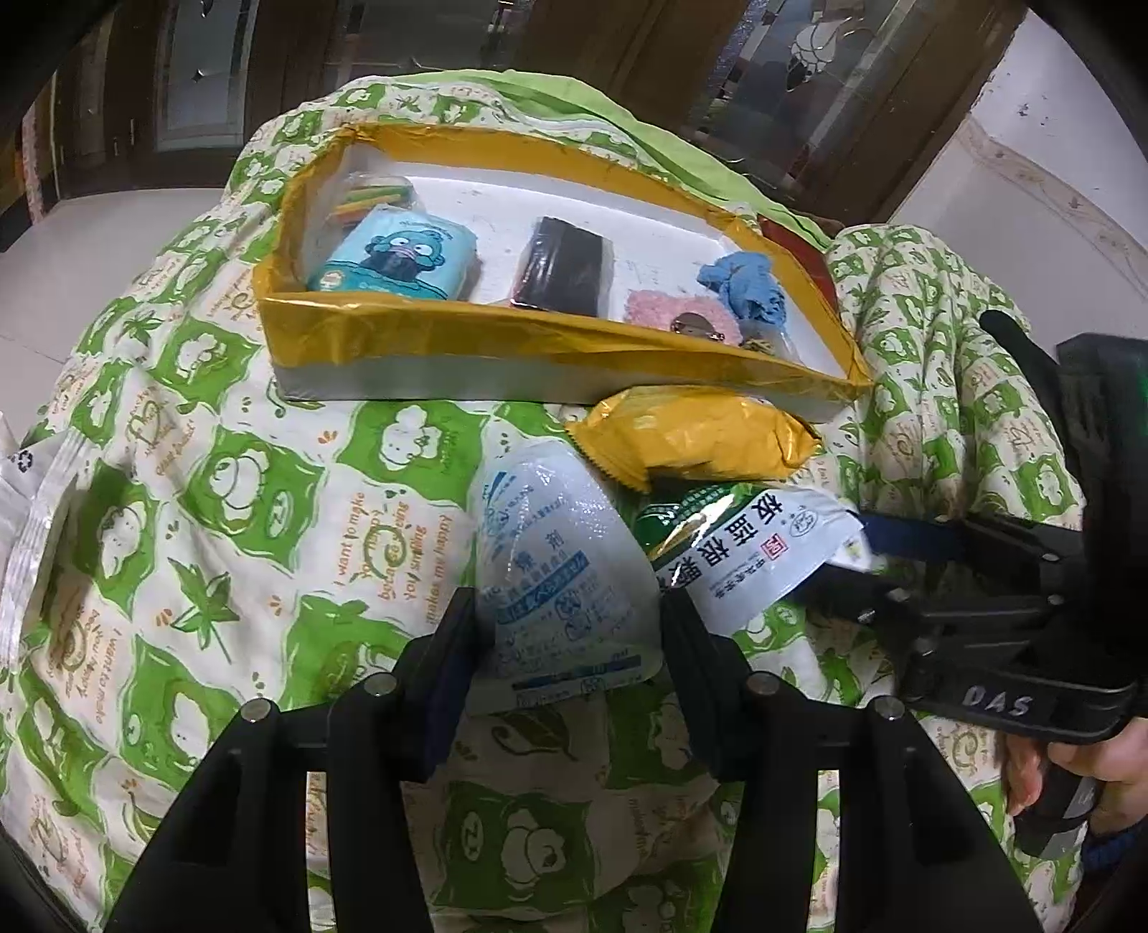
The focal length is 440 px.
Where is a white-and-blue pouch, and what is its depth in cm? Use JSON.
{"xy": [560, 568], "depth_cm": 10.3}
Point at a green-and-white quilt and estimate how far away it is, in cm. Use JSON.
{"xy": [215, 503], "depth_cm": 9.9}
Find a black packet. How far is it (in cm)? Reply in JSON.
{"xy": [563, 266], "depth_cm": 17.4}
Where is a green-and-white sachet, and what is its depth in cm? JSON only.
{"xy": [745, 553], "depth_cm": 13.2}
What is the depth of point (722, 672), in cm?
8.0
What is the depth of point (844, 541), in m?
0.136
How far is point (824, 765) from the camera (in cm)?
6.0
